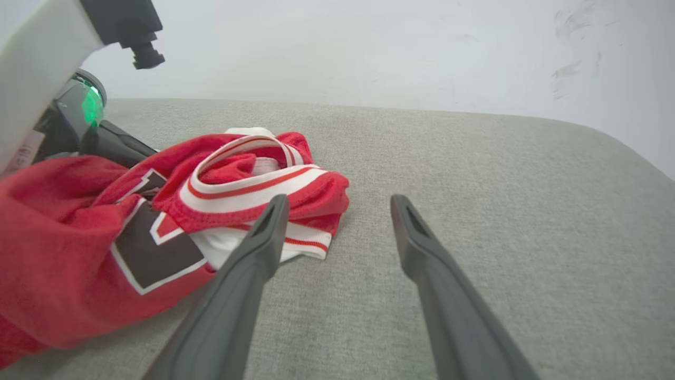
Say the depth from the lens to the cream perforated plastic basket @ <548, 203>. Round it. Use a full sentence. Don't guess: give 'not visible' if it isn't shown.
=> not visible
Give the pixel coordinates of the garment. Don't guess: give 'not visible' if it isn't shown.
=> <79, 247>
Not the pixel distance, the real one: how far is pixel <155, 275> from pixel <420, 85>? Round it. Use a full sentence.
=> The distance separating pixel <155, 275> and pixel <420, 85> is roughly 0.54 meters.
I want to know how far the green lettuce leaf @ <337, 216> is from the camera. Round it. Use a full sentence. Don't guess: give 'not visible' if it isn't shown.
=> not visible
